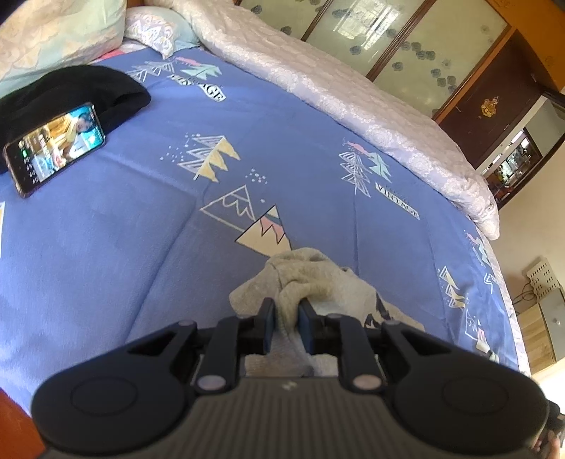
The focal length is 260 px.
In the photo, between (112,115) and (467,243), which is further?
(467,243)

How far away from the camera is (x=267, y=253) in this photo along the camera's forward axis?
32.7 cm

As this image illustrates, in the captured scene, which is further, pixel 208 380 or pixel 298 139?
pixel 298 139

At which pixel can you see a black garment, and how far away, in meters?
(105, 92), 0.294 meters

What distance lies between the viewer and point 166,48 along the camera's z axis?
20.93 inches

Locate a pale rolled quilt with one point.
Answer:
[353,102]

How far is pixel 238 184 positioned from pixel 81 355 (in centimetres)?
30.5

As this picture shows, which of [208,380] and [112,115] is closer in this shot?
[208,380]

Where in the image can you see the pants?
(300, 278)

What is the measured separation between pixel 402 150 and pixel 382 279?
605mm

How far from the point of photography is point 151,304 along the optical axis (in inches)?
8.41

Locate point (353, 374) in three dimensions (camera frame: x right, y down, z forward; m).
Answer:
(0.017, 0.035, 0.062)

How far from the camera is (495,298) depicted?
645 mm

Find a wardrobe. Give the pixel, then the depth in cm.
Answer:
(405, 46), 149.1 cm

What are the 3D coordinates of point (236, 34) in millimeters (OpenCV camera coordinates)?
(-203, -796, 760)

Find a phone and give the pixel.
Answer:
(54,150)

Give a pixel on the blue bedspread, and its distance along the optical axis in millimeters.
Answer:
(141,247), 242 millimeters

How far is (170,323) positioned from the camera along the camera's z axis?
0.213 meters

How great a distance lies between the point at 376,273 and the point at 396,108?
103.9 cm

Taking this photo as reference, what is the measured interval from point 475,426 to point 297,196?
0.414 meters

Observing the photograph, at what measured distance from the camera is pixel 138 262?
0.759 feet

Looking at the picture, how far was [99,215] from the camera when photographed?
0.233 metres

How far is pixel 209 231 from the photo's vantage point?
0.302 meters
